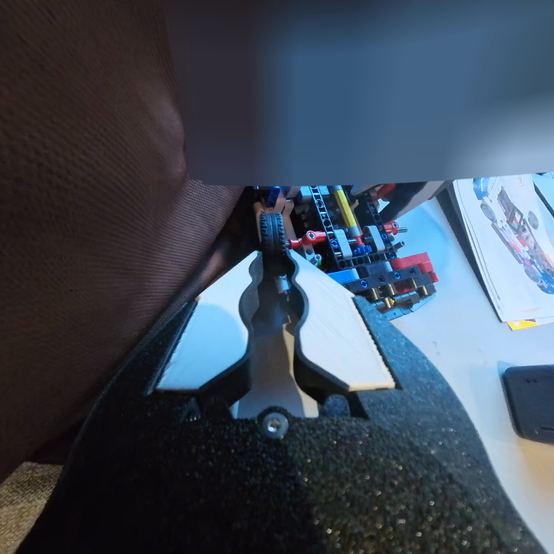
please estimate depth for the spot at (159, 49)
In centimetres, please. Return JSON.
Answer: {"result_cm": 7.6}
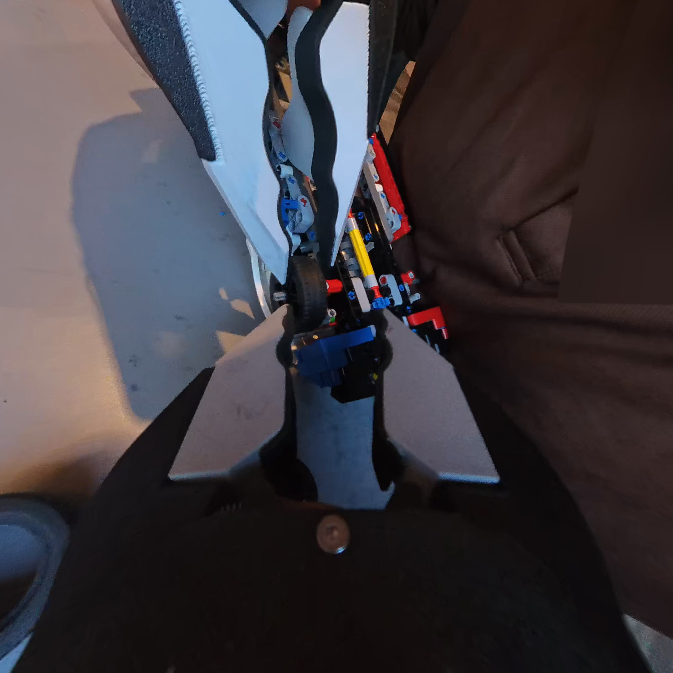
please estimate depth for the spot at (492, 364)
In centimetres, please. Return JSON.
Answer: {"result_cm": 17.9}
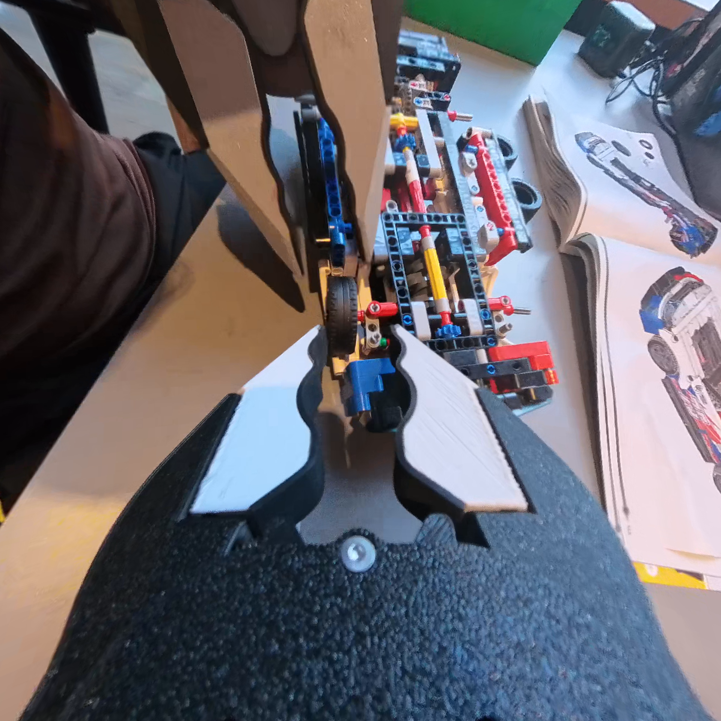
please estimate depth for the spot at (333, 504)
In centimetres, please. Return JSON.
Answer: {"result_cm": 16.4}
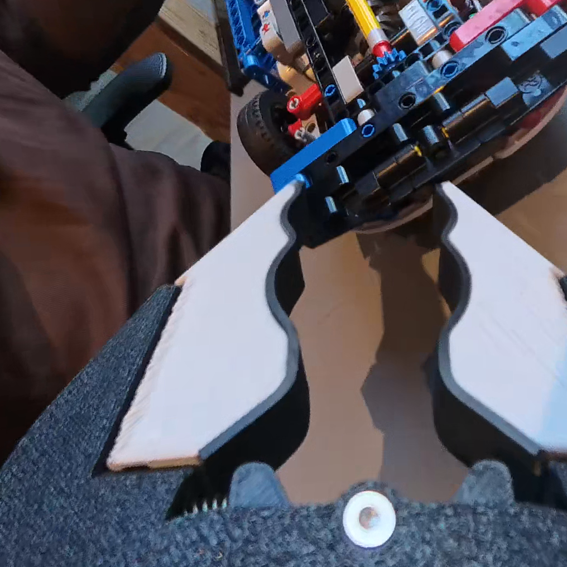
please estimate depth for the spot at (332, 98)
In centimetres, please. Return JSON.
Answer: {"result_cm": 15.5}
